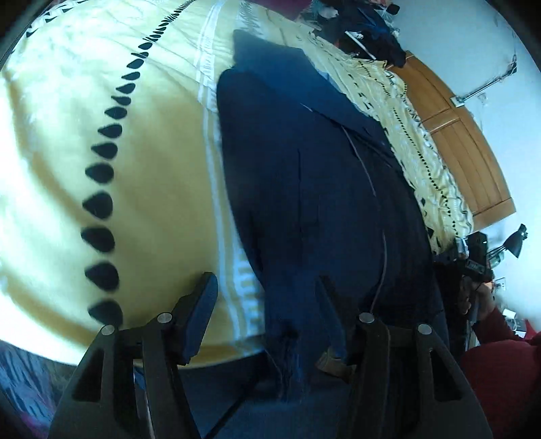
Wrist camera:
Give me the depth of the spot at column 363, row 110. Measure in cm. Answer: 56.5 cm.
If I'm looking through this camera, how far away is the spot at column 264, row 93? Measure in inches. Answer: 9.5 in.
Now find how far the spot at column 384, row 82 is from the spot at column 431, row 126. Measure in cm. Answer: 44.7 cm.
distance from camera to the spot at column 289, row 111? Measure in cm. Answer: 25.9 cm.
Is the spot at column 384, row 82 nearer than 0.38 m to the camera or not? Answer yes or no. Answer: No.
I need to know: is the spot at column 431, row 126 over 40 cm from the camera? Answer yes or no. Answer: Yes.
